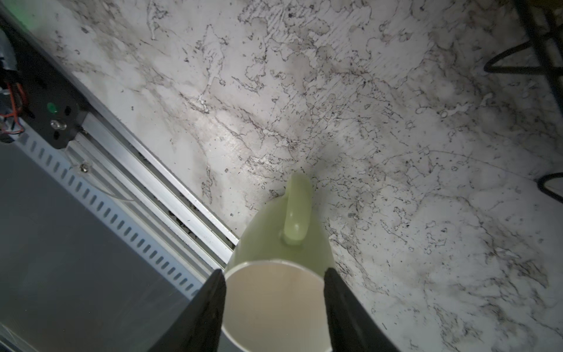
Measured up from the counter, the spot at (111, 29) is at 0 millimetres.
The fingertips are 118 millimetres off the counter.
